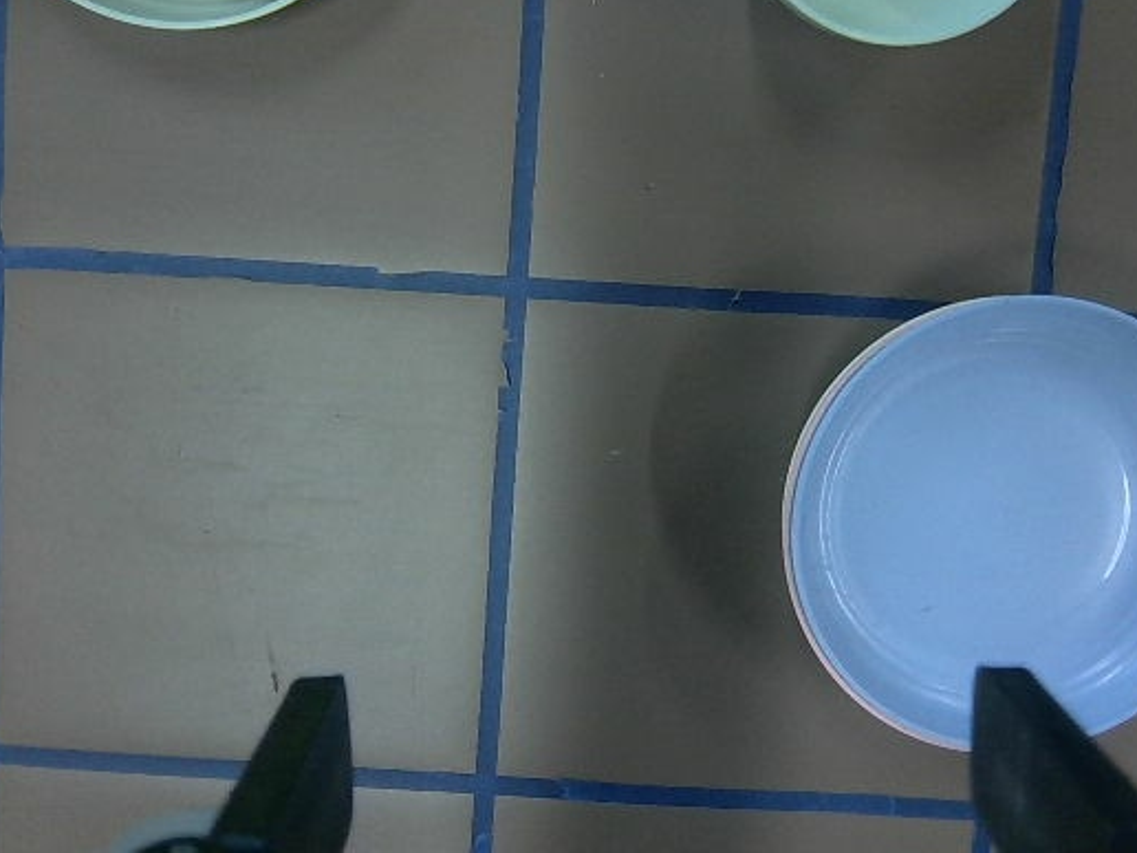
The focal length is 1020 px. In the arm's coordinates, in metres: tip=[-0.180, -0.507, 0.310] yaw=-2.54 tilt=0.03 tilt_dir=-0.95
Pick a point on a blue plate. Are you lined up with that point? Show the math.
Blue plate: pixel (1016, 490)
Where the gripper would land: (602, 399)
Error right in the picture ≈ 0.192 m
Error up in the picture ≈ -0.043 m
Picture right, in the arm's axes = (cos(yaw), sin(yaw)) = (cos(-2.54), sin(-2.54)) = (-0.824, -0.566)
Picture up, in the arm's axes = (-sin(yaw), cos(yaw)) = (0.566, -0.824)
Move = error right × picture right + error up × picture up = 0.192 × (-0.824, -0.566) + (-0.043) × (0.566, -0.824) = (-0.183, -0.073) m
Goal = tip + move = (-0.180, -0.507) + (-0.183, -0.073) = (-0.363, -0.580) m
Length of the move = √((-0.183)² + (-0.073)²) = 0.197 m
Lined up (within 0.02 m)? 0.197 ≥ 0.02, so no
